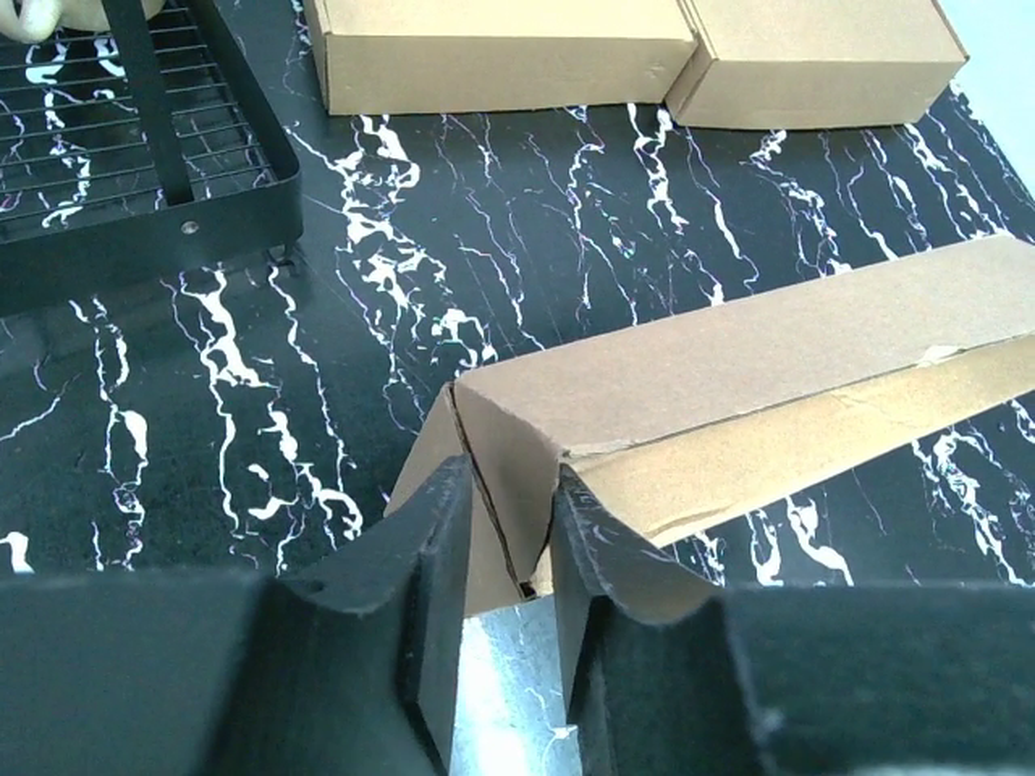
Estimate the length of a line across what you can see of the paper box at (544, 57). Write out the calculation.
Actual span ≈ 26.2 cm
Edges: (316, 57), (689, 57)
Span in the image = 689 − 316 = 373 px
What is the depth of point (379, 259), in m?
0.391
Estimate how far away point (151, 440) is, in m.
0.322
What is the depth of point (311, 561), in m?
0.321
